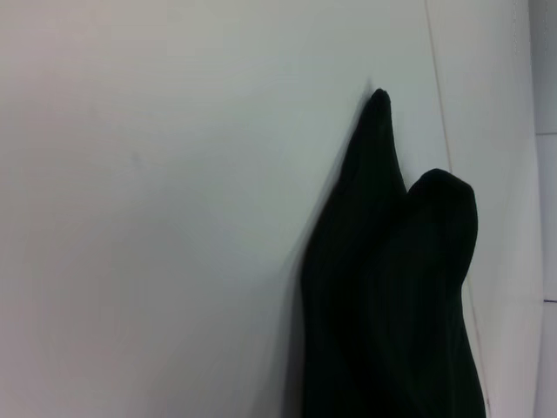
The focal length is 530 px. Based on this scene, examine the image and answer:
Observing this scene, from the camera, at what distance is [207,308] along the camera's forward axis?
5.56 inches

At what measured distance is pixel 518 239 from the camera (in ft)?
2.405

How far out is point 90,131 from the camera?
10.7cm

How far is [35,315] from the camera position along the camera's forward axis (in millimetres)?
97

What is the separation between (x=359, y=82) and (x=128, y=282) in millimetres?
154

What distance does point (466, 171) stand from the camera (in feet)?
1.446

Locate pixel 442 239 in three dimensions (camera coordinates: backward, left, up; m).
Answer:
(-0.266, -0.085, -0.014)

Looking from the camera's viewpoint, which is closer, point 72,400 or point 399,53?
point 72,400

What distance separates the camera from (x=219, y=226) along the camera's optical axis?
0.477 ft

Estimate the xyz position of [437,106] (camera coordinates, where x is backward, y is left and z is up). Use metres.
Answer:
(-0.354, -0.109, 0.070)

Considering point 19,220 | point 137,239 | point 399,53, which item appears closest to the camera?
point 19,220

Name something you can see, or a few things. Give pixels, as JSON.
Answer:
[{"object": "black shirt", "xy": [392, 297]}]

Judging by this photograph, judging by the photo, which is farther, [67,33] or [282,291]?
[282,291]

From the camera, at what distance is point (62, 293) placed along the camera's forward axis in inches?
4.02

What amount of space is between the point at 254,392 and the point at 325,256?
0.190 ft

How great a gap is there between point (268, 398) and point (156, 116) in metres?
0.097

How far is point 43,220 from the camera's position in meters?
0.098

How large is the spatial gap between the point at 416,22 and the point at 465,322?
252 mm
